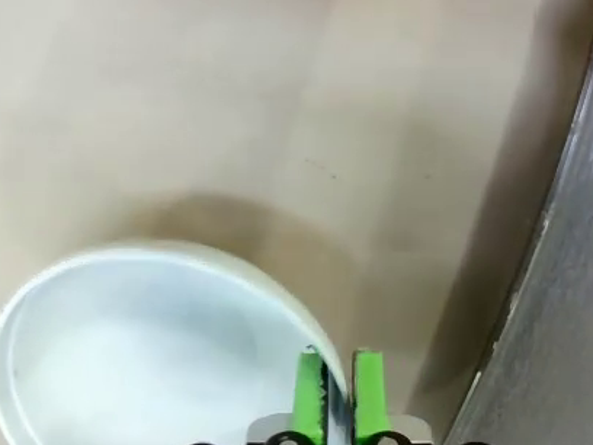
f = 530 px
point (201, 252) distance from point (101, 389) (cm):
7
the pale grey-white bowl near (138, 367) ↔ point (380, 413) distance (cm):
9
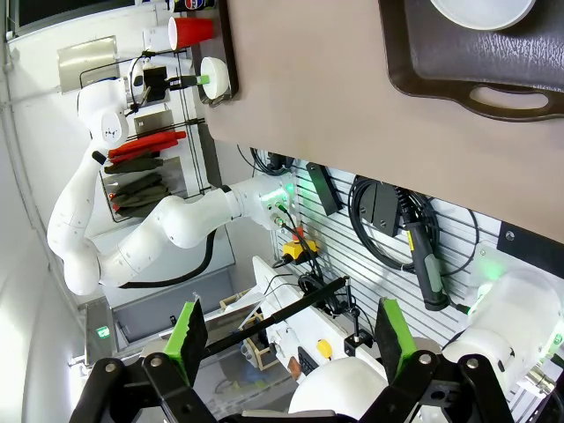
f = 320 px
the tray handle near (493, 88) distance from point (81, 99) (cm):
81
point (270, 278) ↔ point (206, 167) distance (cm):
391
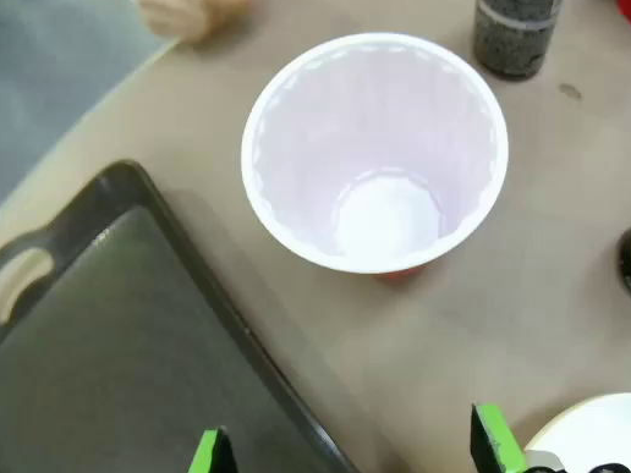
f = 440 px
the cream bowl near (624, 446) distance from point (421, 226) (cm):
16
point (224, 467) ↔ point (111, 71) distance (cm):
157
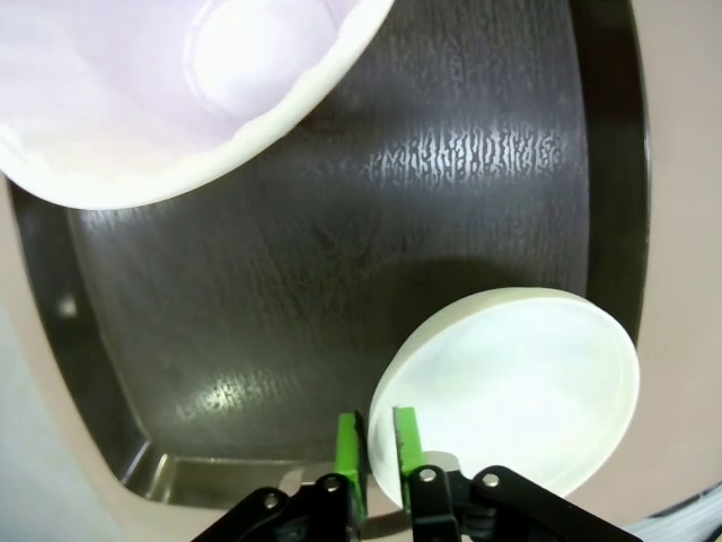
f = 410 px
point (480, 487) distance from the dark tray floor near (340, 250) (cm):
11
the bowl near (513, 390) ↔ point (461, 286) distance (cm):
5
